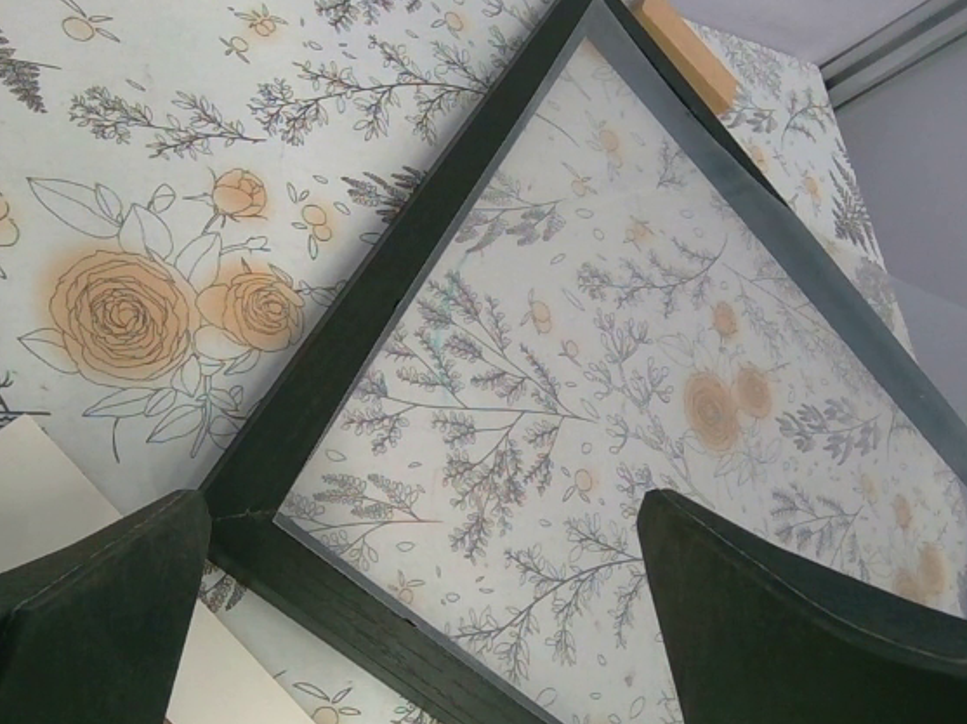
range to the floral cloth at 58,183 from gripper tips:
14 cm.
